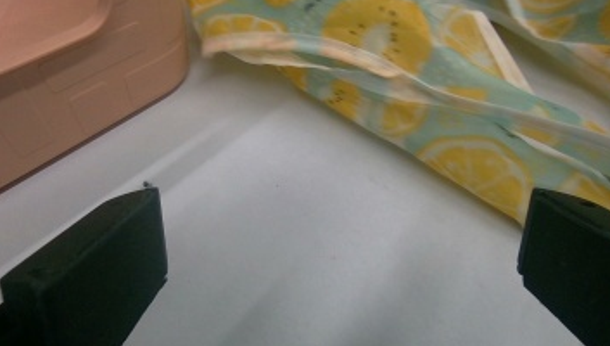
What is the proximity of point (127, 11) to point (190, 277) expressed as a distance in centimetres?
10.4

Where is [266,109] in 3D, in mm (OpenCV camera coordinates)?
(-19, -32, 192)

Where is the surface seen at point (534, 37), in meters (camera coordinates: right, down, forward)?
(0.145, -0.086, 0.235)

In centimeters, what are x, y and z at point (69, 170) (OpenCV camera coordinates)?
(-10.1, -0.1, 16.0)

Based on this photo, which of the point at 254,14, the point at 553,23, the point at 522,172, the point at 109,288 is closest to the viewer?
the point at 109,288

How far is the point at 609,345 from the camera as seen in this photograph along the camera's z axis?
0.225 ft

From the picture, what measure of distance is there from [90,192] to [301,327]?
102 mm

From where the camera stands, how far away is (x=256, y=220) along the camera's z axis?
15.4 centimetres

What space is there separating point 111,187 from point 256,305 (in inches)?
3.13

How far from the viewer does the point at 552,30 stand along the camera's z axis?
244 millimetres

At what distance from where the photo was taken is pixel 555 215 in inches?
3.04

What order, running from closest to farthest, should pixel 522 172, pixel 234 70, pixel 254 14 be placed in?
pixel 522 172 → pixel 254 14 → pixel 234 70

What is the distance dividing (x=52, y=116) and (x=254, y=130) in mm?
83

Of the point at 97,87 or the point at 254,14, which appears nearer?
the point at 97,87

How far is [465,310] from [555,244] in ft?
0.232

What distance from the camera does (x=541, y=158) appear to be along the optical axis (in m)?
0.146

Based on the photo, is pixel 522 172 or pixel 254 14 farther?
pixel 254 14

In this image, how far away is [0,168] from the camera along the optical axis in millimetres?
142

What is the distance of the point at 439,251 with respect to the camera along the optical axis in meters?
0.152

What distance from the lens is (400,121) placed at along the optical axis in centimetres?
16.9

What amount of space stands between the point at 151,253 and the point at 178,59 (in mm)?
129

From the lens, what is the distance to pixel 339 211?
159 millimetres
